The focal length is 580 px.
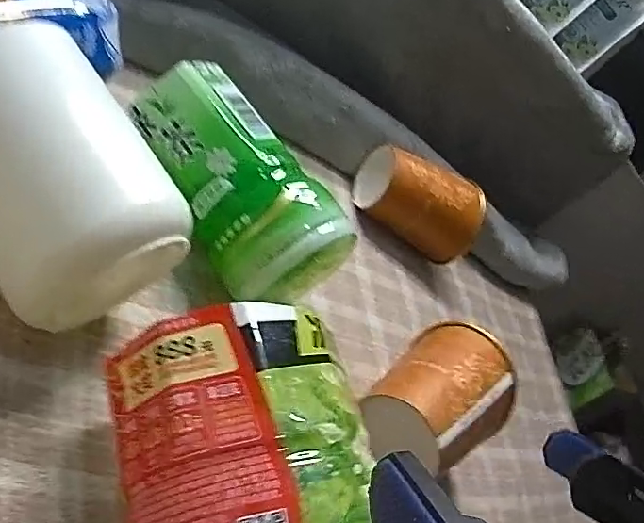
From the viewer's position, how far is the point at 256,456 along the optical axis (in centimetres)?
13.3

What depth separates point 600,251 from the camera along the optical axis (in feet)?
2.278

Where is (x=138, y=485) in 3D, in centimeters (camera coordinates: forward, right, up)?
(13.4, -4.4, -5.7)

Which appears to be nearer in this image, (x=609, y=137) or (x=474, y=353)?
(x=474, y=353)

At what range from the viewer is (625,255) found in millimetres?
715

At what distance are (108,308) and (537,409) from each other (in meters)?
0.405

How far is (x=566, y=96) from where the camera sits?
1.592ft

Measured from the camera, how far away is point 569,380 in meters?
0.811

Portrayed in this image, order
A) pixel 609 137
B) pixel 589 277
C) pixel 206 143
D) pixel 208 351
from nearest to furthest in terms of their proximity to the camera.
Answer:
pixel 208 351
pixel 206 143
pixel 609 137
pixel 589 277

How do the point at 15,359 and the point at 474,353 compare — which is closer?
the point at 15,359

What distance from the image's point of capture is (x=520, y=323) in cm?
54.5

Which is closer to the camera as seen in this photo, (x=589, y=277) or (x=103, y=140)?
(x=103, y=140)

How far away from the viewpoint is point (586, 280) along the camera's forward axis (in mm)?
741

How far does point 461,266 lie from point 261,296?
0.306m

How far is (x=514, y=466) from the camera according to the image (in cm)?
38.6

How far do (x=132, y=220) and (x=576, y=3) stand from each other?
576 millimetres

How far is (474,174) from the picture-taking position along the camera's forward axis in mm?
540

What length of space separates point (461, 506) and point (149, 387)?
9.25 inches

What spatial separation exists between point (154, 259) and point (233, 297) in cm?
7.7

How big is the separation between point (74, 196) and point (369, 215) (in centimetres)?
28.1

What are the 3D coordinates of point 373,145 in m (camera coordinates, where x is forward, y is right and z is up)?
(0.426, 0.041, 0.084)

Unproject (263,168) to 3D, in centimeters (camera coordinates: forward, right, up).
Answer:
(24.7, -2.4, 4.0)

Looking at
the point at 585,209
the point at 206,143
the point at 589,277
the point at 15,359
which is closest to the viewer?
the point at 15,359
